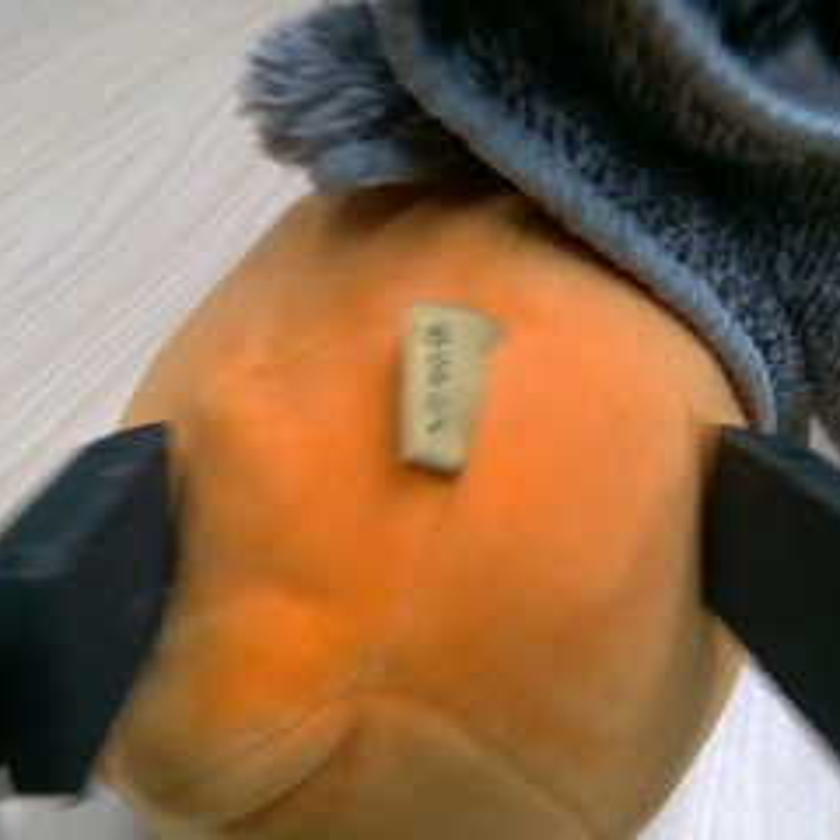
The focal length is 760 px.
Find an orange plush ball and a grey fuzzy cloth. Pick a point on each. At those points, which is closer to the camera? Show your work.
Orange plush ball: at (439, 670), depth ≈ 7.7 cm
Grey fuzzy cloth: at (666, 113), depth ≈ 9.8 cm
Depths: 7.7 < 9.8
Answer: orange plush ball
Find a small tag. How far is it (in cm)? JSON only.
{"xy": [449, 334], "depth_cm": 8.5}
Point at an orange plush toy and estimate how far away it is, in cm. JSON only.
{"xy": [446, 390], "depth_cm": 8.2}
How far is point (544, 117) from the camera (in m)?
0.094
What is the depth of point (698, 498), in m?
0.091
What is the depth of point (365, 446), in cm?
8.4
